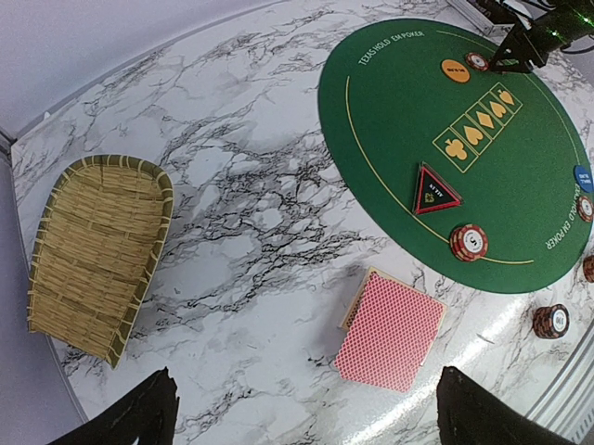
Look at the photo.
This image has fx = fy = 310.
**Question:** Which sits closer to the camera, the spot at pixel (x=298, y=325) or the spot at pixel (x=564, y=196), in this frame?
**Answer:** The spot at pixel (x=298, y=325)

**Question:** Depth to the spot at pixel (x=173, y=336), please. I need it in cm.
**Answer:** Roughly 27.7 cm

**Question:** How far is the spot at pixel (x=502, y=334) from the spot at pixel (x=340, y=215) in cm?
**Answer:** Roughly 23.2 cm

**Question:** The spot at pixel (x=340, y=215): more than 60 cm from the lens or not?
**Answer:** No

**Question:** Distance of the spot at pixel (x=502, y=334) from the lens in cm?
**Answer:** Roughly 29.1 cm

**Question:** what depth is the spot at pixel (x=342, y=197) at
I need it in cm.
**Answer:** Roughly 33.2 cm

